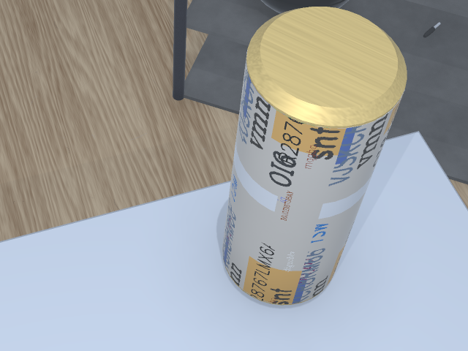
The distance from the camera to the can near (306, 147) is 0.249 m.
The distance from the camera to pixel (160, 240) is 0.361 m.
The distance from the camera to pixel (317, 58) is 0.250 m.
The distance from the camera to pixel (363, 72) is 0.247 m.
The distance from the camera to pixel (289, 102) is 0.240 m.
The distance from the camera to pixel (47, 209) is 1.160 m.
